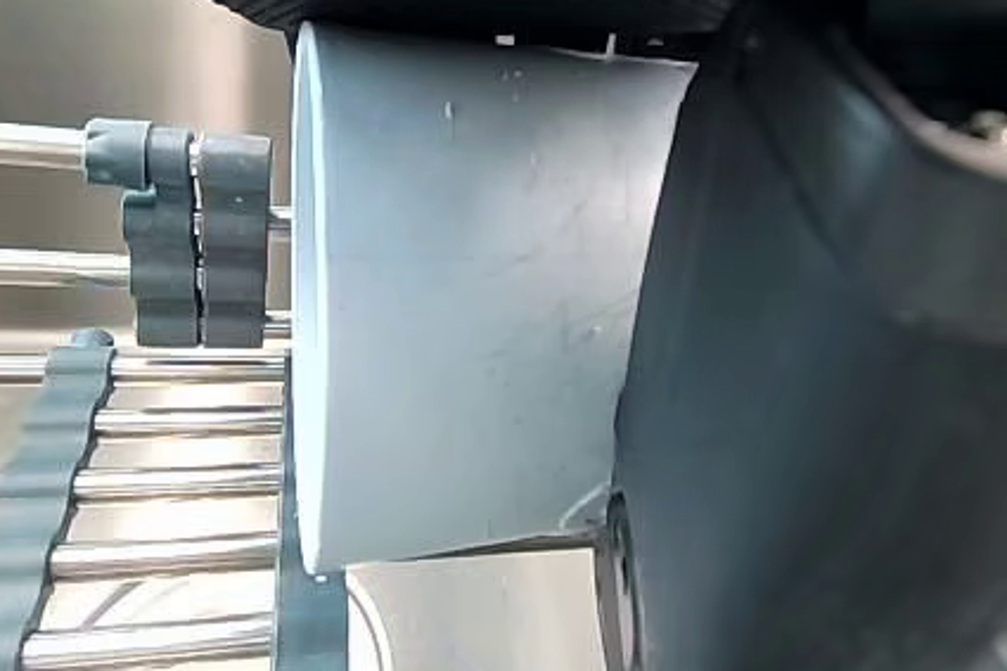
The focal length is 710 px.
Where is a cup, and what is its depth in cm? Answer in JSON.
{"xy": [456, 316], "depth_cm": 7.4}
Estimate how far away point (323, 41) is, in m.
0.078
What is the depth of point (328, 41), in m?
0.078
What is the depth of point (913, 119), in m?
0.044
